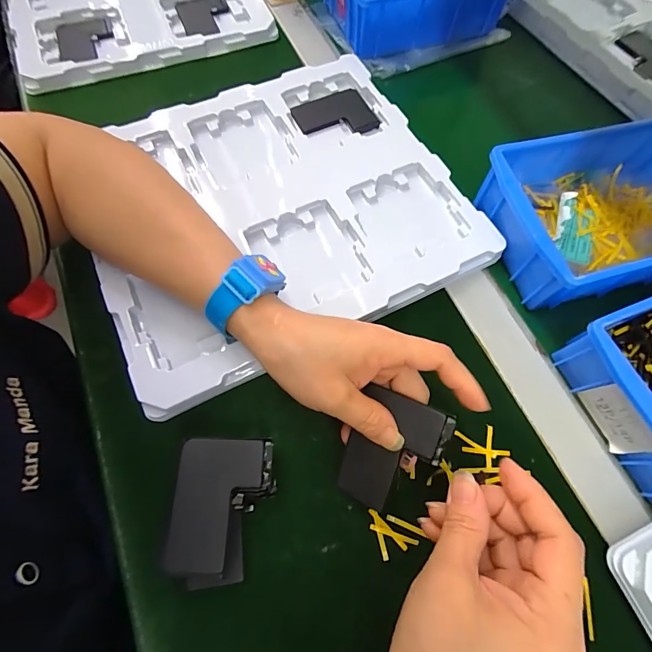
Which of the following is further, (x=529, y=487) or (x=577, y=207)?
(x=577, y=207)

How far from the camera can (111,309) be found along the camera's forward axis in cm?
28.0

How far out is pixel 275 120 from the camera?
1.203ft

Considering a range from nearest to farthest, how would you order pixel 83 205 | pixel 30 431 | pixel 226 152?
pixel 30 431 → pixel 83 205 → pixel 226 152

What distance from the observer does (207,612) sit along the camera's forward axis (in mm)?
229

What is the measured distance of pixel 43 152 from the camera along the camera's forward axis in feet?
0.785

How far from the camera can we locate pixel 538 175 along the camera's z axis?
1.127 ft

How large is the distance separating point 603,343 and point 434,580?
0.190m

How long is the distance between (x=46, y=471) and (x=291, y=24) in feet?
1.744

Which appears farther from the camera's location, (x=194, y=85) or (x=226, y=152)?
(x=194, y=85)

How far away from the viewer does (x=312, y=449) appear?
0.263 metres

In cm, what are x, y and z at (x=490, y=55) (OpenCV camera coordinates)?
(20.4, -33.4, 45.2)

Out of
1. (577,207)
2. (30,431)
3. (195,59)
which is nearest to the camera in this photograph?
(30,431)

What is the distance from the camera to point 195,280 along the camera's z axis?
240mm

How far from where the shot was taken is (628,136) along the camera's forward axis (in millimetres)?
324

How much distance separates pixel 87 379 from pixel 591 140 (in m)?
0.460

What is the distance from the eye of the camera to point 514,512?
192 millimetres

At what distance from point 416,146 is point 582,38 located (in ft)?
0.933

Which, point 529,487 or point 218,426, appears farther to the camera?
point 218,426

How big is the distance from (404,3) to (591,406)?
1.428ft

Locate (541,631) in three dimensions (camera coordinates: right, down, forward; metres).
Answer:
(0.085, 0.120, 0.143)

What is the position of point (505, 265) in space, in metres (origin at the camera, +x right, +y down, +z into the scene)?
(0.166, -0.056, 0.337)

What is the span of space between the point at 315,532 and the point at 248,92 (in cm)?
40.8
